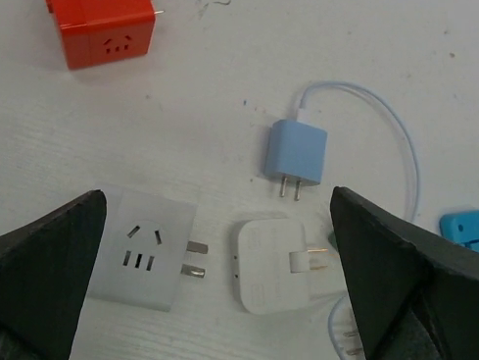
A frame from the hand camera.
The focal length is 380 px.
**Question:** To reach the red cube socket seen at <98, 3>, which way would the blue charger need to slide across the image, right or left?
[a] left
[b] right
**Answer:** a

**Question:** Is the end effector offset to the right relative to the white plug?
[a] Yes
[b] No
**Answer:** b

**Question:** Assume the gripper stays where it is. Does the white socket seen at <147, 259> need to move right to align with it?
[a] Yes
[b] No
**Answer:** a

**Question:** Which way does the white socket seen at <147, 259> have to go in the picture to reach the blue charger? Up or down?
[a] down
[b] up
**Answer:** b

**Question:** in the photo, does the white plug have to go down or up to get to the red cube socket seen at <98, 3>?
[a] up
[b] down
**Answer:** a

